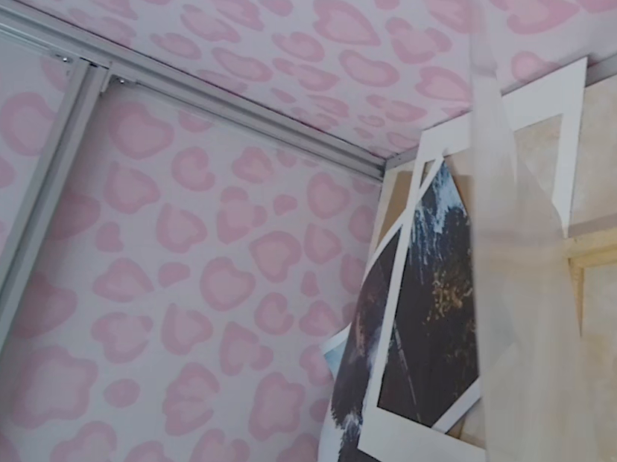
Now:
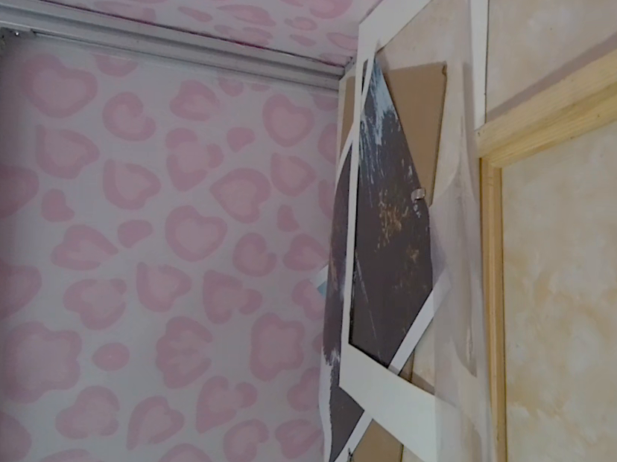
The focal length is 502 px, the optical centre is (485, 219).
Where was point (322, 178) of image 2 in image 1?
[347, 252]
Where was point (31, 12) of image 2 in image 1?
[142, 67]
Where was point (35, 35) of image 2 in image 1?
[136, 85]
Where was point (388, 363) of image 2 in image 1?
[432, 423]
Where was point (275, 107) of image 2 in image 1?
[319, 183]
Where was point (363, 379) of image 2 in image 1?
[393, 440]
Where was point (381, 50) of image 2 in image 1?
[449, 157]
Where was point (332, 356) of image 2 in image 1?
[347, 420]
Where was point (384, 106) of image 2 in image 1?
[449, 202]
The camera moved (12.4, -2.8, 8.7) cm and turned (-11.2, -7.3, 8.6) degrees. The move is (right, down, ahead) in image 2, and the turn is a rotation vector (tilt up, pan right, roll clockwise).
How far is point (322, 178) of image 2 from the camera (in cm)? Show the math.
Same point in image 1: (347, 252)
Lens distortion: small
Corrected for the turn = (347, 252) rotated by (11.2, 7.3, -8.6) degrees = (412, 169)
Shift in x = 412 - 322 = 90 px
Pixels from centre = 412 - 485 = -73 px
Depth = (focal length * move right - pixels from centre * move ahead) / shift = (502 * 12.4 - (-73) * 8.7) / 90 = (6224.8 - (-635.1)) / 90 = 6859.9 / 90 = 76.2 cm
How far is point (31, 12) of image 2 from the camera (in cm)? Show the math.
Same point in image 1: (142, 67)
Lens distortion: small, but non-square pixels can throw off triangulation
Depth ~ 57.2 cm
